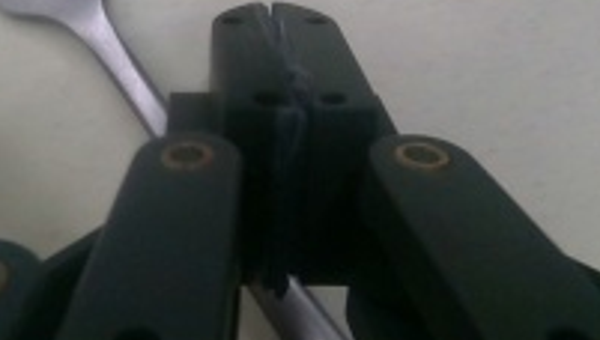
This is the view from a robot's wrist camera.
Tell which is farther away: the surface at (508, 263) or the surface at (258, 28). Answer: the surface at (258, 28)
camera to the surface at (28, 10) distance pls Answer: 0.100 metres
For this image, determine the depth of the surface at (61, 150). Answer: 0.103 metres
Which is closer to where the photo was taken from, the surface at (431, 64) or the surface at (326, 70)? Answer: the surface at (326, 70)
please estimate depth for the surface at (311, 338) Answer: 0.104 metres
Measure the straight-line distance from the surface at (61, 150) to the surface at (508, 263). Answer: 0.071 metres
